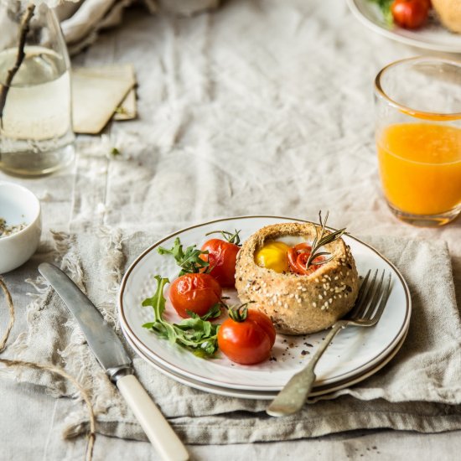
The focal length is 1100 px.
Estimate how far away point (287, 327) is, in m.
0.793
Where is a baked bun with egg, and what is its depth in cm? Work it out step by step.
Pixel: (296, 288)
Edge pixels: (236, 262), (354, 299)
Size in pixels = √((354 − 236)² + (299 − 262)²) = 124 px
Actual size ≈ 9.0 cm
Distance from the camera = focal length × actual size / size in pixels = 1100 × 9.0 / 124 = 79.8 cm
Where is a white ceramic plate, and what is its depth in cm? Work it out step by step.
Pixel: (287, 349)
Edge pixels: (121, 304), (400, 339)
Size in pixels = √((400 − 121)² + (339 − 304)²) = 281 px
Actual size ≈ 20.1 cm
Distance from the camera = focal length × actual size / size in pixels = 1100 × 20.1 / 281 = 78.7 cm
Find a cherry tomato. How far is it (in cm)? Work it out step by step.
Pixel: (246, 336)
Edge pixels: (220, 328), (273, 344)
Size in pixels = √((273 − 220)² + (344 − 328)²) = 55 px
Actual size ≈ 3.9 cm
Distance from the camera = focal length × actual size / size in pixels = 1100 × 3.9 / 55 = 78.0 cm
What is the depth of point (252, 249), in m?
0.822
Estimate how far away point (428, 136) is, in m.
0.962
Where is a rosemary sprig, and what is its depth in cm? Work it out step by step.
Pixel: (322, 242)
Edge pixels: (308, 268), (328, 212)
Size in pixels = √((328 − 308)² + (268 − 212)²) = 59 px
Actual size ≈ 4.4 cm
Distance from the camera = focal length × actual size / size in pixels = 1100 × 4.4 / 59 = 82.0 cm
